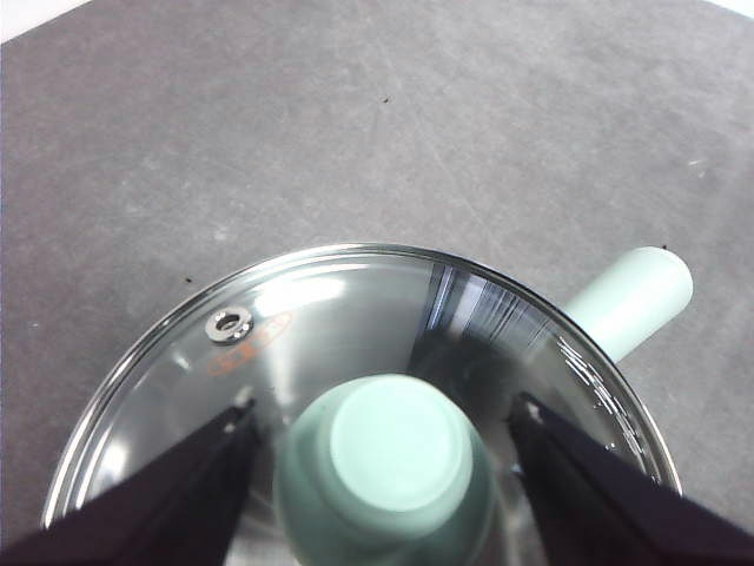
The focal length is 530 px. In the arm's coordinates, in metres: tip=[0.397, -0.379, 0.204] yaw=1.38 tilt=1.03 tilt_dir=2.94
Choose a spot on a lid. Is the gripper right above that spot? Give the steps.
Lid: at (302, 323)
Where the gripper would land: (390, 412)
Error right in the picture ≈ -0.026 m
Error up in the picture ≈ 0.042 m
Picture right, in the arm's axes = (cos(yaw), sin(yaw)) = (cos(1.38), sin(1.38)) = (0.190, 0.982)
Picture up, in the arm's axes = (-sin(yaw), cos(yaw)) = (-0.982, 0.190)
Move = error right × picture right + error up × picture up = -0.026 × (0.190, 0.982) + 0.042 × (-0.982, 0.190) = (-0.046, -0.018) m
Goal = tip + move = (0.397, -0.379) + (-0.046, -0.018) = (0.351, -0.397) m
Length of the move = √((-0.046)² + (-0.018)²) = 0.049 m
Lined up (within 0.02 m)? 0.049 ≥ 0.02, so no
